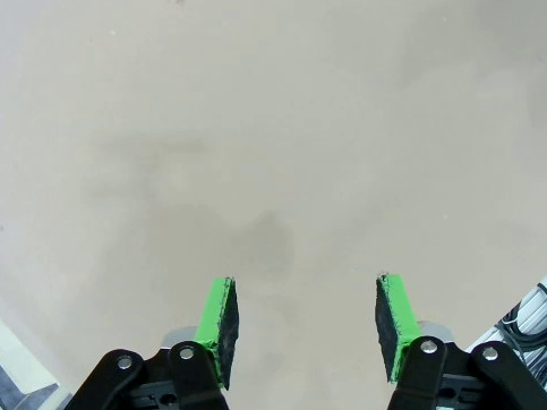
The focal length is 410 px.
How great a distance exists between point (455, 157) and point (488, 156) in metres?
0.035

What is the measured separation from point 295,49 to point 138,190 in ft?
0.538

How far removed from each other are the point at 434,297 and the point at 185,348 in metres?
0.303

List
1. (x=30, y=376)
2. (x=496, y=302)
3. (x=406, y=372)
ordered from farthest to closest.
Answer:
1. (x=30, y=376)
2. (x=496, y=302)
3. (x=406, y=372)

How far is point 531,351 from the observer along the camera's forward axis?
540 millimetres

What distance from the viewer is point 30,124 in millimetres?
294

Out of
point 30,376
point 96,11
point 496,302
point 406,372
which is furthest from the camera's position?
point 30,376

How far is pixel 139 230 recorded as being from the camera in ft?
1.051

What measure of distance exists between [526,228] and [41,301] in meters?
0.463

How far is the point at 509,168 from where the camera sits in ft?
1.086

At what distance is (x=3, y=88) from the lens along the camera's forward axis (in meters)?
0.285

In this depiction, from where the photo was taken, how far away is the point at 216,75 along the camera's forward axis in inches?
11.73

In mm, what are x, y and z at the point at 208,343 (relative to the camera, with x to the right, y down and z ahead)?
(-19, 41, 116)

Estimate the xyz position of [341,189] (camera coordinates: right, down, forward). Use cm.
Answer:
(5.4, -1.2, 32.4)

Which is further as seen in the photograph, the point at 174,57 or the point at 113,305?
the point at 113,305

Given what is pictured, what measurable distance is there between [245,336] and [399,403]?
0.906ft

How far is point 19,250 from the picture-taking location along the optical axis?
0.316 metres

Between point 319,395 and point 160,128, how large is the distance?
28.5 centimetres

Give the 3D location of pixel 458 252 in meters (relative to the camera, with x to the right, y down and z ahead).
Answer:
(0.167, 0.044, 0.345)

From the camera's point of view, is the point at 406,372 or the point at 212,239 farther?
the point at 212,239

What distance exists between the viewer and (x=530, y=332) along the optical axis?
0.545m

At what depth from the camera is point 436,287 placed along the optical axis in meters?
0.351
